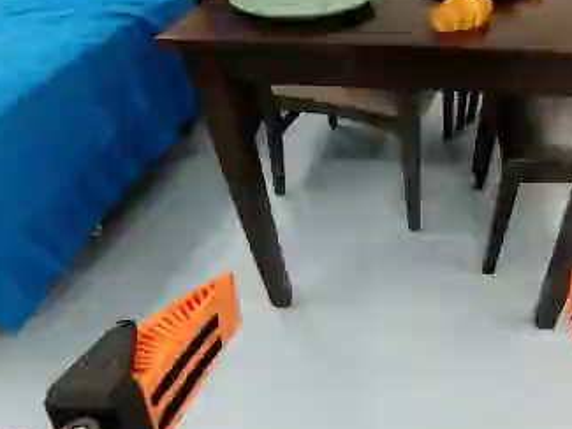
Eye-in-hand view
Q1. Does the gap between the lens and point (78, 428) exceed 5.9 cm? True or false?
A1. true

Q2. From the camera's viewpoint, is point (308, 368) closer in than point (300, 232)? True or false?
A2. true

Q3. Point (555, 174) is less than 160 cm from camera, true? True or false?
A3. true

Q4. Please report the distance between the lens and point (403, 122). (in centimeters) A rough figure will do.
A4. 104

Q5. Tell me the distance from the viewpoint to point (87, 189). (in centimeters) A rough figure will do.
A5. 134

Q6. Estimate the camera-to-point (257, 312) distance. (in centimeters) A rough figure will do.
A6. 118

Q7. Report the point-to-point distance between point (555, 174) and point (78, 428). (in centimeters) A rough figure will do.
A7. 99

